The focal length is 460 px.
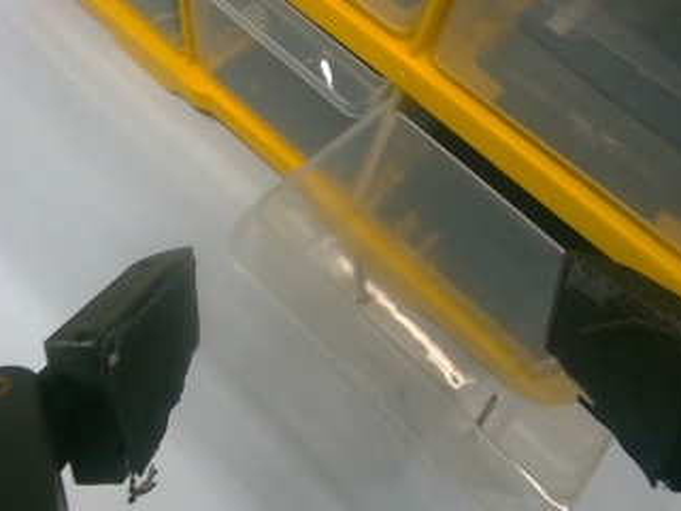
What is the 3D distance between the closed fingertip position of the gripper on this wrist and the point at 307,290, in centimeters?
13.1

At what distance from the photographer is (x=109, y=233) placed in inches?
9.15

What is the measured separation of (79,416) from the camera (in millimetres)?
65

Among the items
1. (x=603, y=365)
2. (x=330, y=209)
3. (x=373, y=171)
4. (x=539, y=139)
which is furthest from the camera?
(x=330, y=209)

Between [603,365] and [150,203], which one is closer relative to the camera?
[603,365]

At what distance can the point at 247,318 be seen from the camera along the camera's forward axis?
22.9 cm

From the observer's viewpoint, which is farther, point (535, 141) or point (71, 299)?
point (71, 299)

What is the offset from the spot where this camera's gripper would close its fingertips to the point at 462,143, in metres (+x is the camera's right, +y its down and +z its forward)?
(0.037, -0.045, 0.049)

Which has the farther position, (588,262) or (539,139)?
(539,139)

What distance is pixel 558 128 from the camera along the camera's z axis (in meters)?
0.146

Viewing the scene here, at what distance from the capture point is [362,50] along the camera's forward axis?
6.32 inches

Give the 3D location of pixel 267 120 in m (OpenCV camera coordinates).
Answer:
(-0.038, -0.071, 0.241)

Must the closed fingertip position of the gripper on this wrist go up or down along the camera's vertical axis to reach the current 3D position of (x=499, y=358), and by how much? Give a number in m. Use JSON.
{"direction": "down", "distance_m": 0.042}

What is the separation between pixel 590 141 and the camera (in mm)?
148

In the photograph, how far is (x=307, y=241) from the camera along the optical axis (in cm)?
25.2

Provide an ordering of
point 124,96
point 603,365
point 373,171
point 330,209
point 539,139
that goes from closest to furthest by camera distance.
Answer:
point 603,365 → point 539,139 → point 373,171 → point 330,209 → point 124,96

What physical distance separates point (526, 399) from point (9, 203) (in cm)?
27.4

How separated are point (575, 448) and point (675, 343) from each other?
0.199 m

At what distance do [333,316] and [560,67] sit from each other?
147 millimetres

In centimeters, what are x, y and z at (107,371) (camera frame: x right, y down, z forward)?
(-3.2, 1.6, 6.3)

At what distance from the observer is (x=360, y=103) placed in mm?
167

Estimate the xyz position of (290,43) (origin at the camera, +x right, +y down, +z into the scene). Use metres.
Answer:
(-0.019, -0.079, 0.172)

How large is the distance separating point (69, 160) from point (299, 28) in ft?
0.505

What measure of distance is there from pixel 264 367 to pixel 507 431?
0.124 metres

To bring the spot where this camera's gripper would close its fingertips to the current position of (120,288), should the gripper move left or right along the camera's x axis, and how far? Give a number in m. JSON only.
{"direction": "left", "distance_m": 0.043}

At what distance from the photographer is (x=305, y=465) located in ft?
0.678

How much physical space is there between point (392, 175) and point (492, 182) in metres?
0.045
